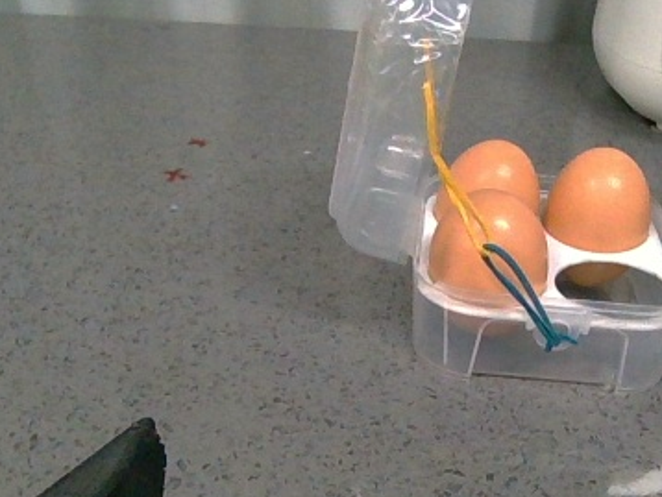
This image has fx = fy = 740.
1. I'm aiming for the egg near column 496, row 165: left or right from here?
right
2. From the tips of the fingers, how far forward along the approach axis is the egg near column 496, row 165 in mm? Number only.
192
